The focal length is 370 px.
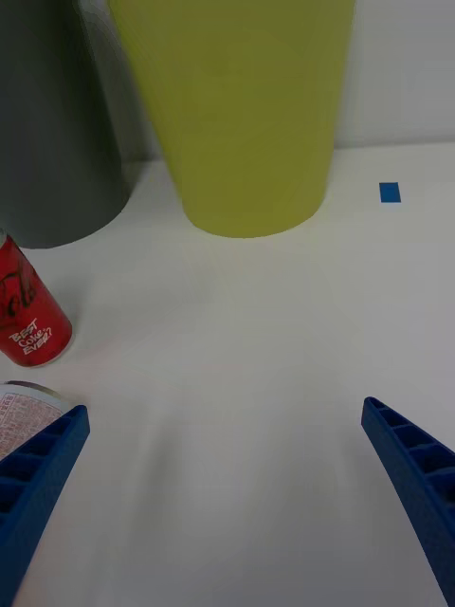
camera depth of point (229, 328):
293 millimeters
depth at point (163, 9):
226 millimeters
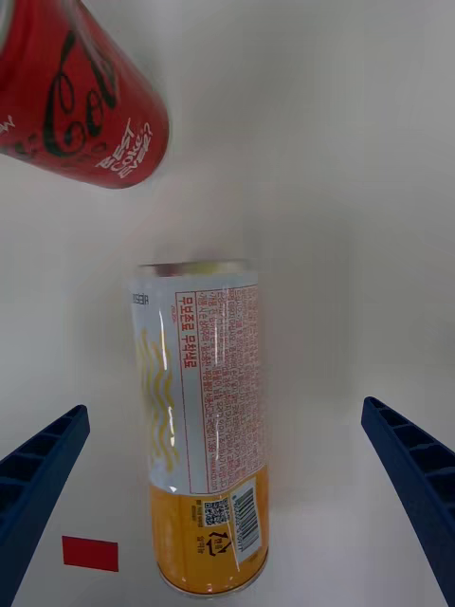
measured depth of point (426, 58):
154 millimeters
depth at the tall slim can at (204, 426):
137 millimeters
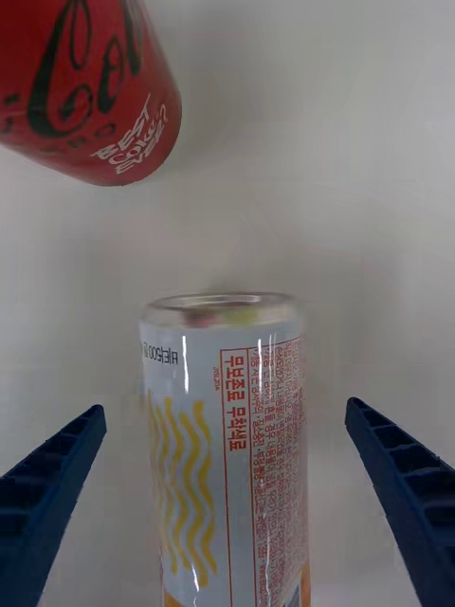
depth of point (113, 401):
152 millimeters
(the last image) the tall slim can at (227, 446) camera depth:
99 millimeters
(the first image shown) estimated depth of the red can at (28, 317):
259 millimeters
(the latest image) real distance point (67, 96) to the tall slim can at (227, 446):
88 millimeters
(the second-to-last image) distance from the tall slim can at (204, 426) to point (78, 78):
118 millimeters
